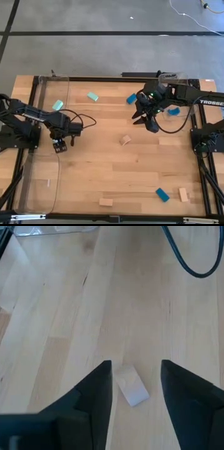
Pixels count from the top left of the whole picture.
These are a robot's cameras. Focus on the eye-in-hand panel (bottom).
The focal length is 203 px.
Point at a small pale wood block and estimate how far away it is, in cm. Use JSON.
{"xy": [130, 385], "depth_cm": 27.7}
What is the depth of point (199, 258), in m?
0.367
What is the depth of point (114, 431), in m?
0.283
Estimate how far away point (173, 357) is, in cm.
30.7
